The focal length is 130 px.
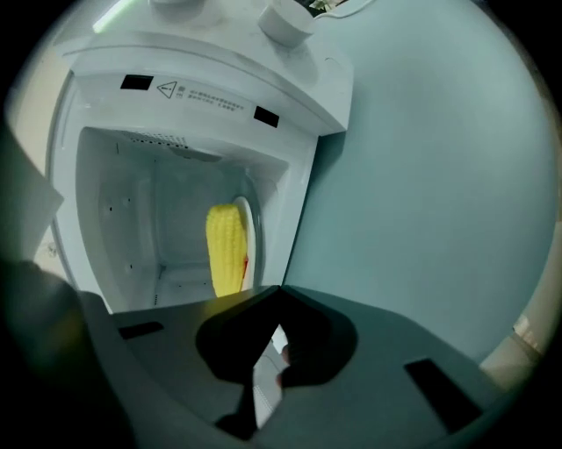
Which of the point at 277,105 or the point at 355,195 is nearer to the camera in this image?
the point at 277,105

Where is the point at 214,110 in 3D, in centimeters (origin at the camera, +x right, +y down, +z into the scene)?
(-4.6, -7.7, 7.0)

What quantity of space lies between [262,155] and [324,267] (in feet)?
0.443

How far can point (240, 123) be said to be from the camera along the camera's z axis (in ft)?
0.273

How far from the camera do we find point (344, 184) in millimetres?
127

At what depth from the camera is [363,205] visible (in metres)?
0.112

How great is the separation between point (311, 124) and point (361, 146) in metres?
0.054

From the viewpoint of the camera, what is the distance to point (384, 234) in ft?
0.314

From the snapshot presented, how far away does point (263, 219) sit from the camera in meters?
0.160

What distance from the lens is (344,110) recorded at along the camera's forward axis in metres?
0.096

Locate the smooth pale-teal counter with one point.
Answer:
(422, 175)

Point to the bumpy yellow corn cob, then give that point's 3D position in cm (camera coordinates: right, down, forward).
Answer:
(226, 247), at (-6.4, 2.9, 14.6)

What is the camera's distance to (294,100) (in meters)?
0.080

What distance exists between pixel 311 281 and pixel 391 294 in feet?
0.306

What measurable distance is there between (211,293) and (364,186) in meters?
0.346

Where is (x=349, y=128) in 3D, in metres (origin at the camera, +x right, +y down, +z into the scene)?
(0.074, -0.103, 0.117)

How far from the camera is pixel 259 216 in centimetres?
16.6

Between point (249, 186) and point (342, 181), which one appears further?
point (249, 186)

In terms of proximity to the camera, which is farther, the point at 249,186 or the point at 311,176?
the point at 249,186
